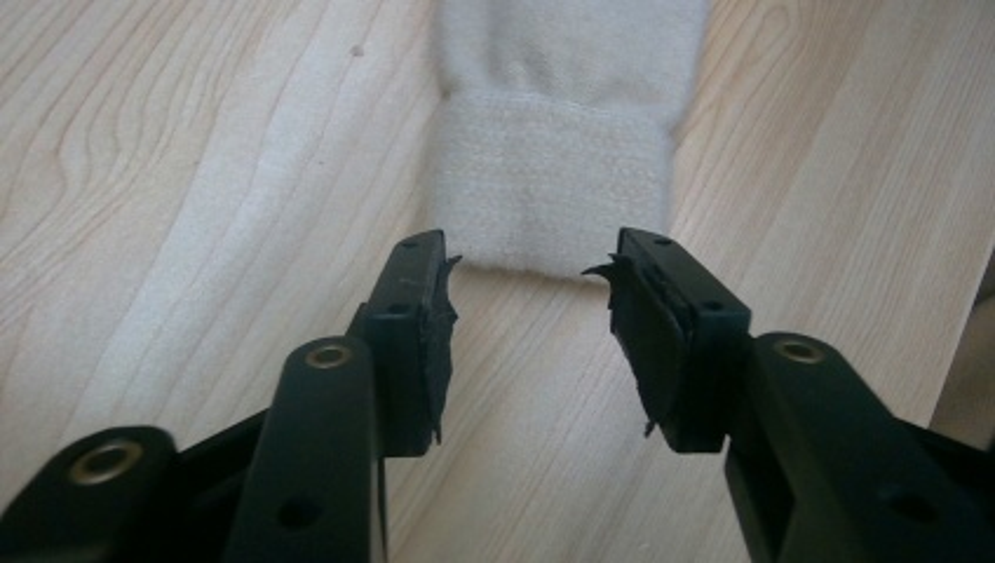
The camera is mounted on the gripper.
For this image, determine the depth of the ribbed cuff. -> 0.169 metres
How much is the width of the ribbed cuff? -> 0.081 metres
